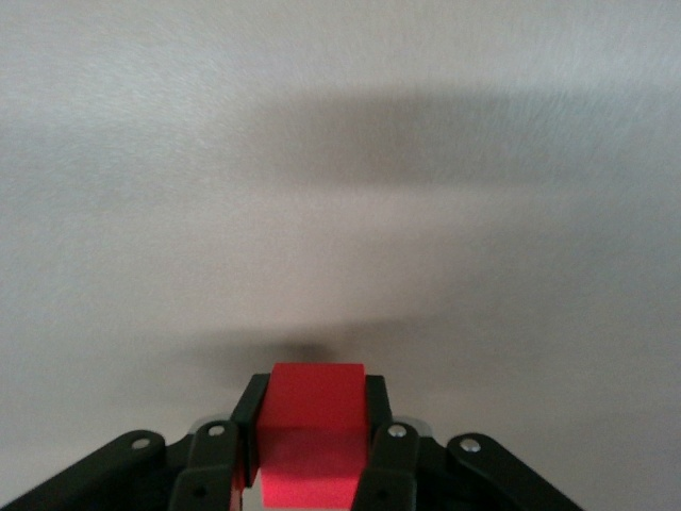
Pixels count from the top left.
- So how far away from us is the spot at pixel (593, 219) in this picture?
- 0.150 m
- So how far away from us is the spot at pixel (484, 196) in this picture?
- 0.147 m
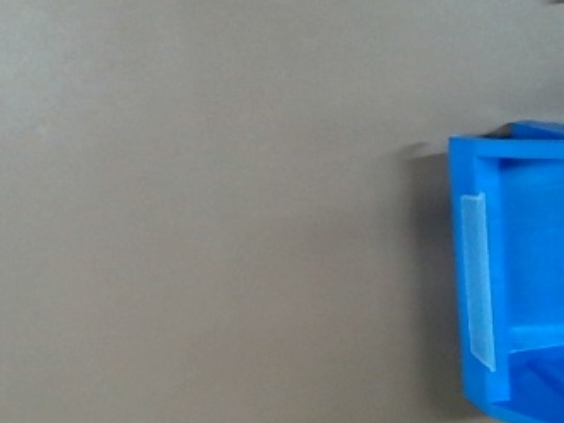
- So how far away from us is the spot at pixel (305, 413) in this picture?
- 0.651 m
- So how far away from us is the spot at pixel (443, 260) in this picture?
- 0.633 m
